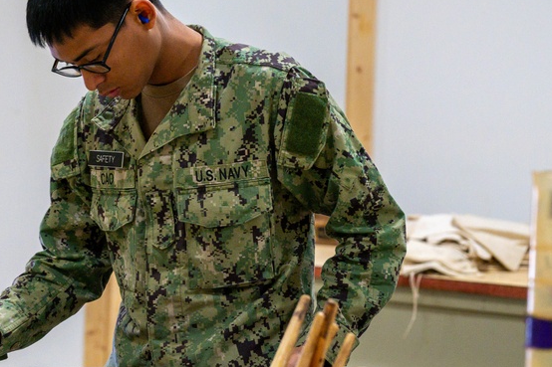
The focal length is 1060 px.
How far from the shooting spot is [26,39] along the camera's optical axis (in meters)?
4.04

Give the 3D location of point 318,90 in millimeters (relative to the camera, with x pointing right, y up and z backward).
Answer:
(75, 167, -1901)

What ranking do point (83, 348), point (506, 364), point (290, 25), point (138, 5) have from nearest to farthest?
point (138, 5), point (506, 364), point (83, 348), point (290, 25)

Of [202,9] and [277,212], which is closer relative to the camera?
[277,212]

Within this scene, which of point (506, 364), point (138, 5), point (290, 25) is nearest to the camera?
point (138, 5)

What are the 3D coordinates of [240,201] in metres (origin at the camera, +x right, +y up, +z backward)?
(-0.06, -0.03, -1.89)

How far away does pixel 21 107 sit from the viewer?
407 centimetres

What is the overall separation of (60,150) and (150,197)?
0.75 ft

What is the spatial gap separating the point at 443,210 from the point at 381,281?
8.60 feet

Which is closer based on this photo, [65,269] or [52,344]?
[65,269]

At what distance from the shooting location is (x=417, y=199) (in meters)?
4.36

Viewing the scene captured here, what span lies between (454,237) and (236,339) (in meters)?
1.83

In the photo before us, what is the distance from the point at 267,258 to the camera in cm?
191

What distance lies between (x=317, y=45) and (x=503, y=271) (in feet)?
10.5

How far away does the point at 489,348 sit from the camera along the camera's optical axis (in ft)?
10.9

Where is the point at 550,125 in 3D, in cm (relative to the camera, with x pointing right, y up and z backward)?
(107, 23, -423)

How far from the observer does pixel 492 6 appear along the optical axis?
4.18 metres

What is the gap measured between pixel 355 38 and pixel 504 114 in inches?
27.2

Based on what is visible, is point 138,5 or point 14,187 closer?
point 138,5

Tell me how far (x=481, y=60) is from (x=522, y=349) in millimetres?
1341

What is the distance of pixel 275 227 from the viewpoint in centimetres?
193

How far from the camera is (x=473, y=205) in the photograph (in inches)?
173

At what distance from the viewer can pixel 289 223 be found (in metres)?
1.95
